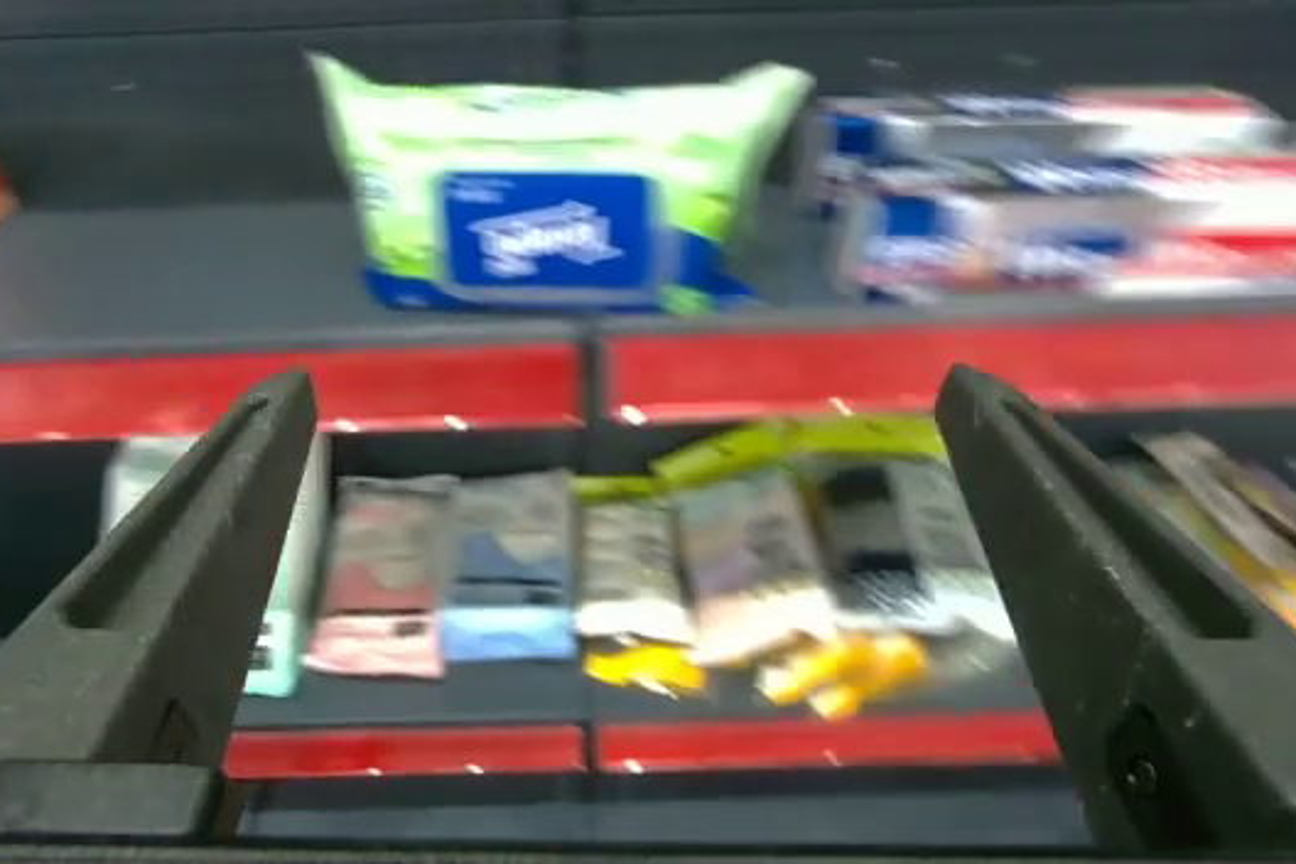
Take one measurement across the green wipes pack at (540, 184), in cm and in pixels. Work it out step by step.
True size ≈ 17.7 cm
Endpoints: (352, 181), (749, 189)
Apparent size = sqrt((749 - 352)^2 + (189 - 181)^2) = 397 px
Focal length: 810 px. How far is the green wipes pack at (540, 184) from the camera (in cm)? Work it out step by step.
Depth = focal length * true size / apparent size = 810 * 17.7 / 397 = 36.1 cm
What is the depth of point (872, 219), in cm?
36.7
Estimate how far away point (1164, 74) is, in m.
0.589
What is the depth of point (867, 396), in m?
0.392
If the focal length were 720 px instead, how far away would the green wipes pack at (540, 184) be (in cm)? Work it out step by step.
Depth = focal length * true size / apparent size = 720 * 17.7 / 397 = 32.1 cm
